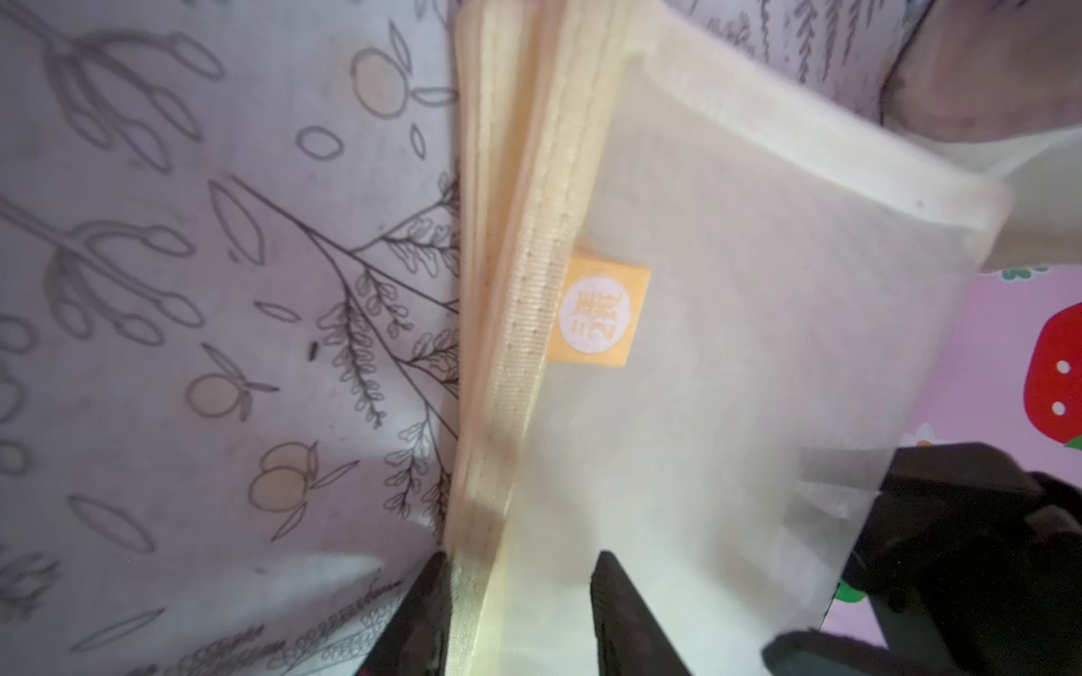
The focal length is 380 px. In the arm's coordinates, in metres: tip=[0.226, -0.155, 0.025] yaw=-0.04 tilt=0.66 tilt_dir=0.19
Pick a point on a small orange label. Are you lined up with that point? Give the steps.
Small orange label: at (603, 299)
Spot straight below the gripper: (510, 544)
Error right in the picture ≈ 0.019 m
Error up in the picture ≈ 0.061 m
Picture right, in the arm's axes = (cos(yaw), sin(yaw)) = (cos(-0.04), sin(-0.04)) = (0.999, -0.040)
Picture up, in the arm's axes = (-sin(yaw), cos(yaw)) = (0.040, 0.999)
Move = error right * picture right + error up * picture up = 0.019 * (0.999, -0.040) + 0.061 * (0.040, 0.999) = (0.021, 0.060) m
New position = tip + move = (0.226, -0.155) + (0.021, 0.060) = (0.247, -0.095) m
Distance to move = sqrt(0.021^2 + 0.060^2) = 0.064 m
Lined up (within 0.02 m)? 0.064 >= 0.02, so no
